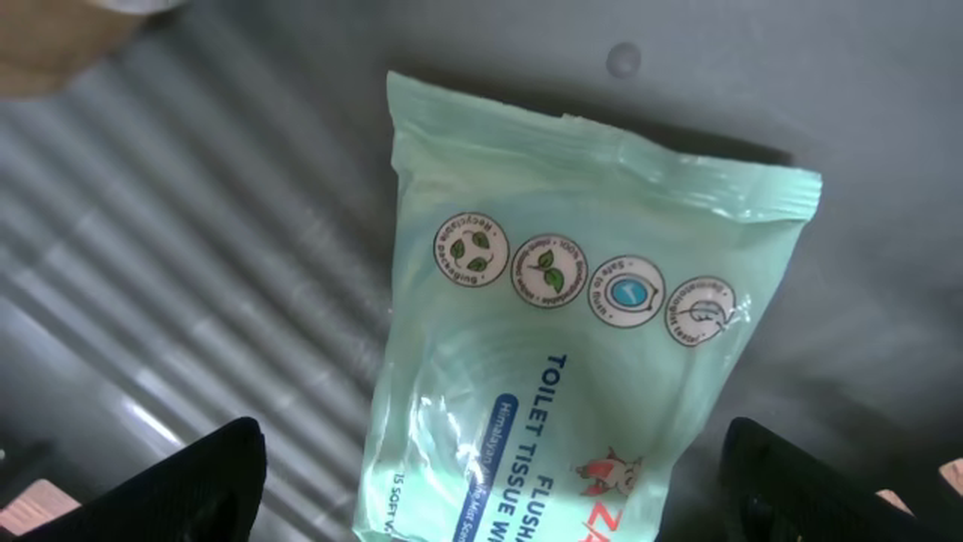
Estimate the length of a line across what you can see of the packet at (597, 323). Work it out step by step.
Real size ≈ 7.2 cm
Opposite edges: (395, 308), (749, 335)
Apparent size = √((749 − 395)² + (335 − 308)²) = 355 px
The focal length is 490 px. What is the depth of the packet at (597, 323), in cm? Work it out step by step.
Distance from the camera = focal length × real size / apparent size = 490 × 7.2 / 355 = 9.9 cm
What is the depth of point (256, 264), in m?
0.12
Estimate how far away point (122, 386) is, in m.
0.14
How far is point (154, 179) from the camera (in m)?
0.12
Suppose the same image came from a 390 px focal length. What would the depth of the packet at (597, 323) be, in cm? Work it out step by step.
Distance from the camera = focal length × real size / apparent size = 390 × 7.2 / 355 = 7.9 cm
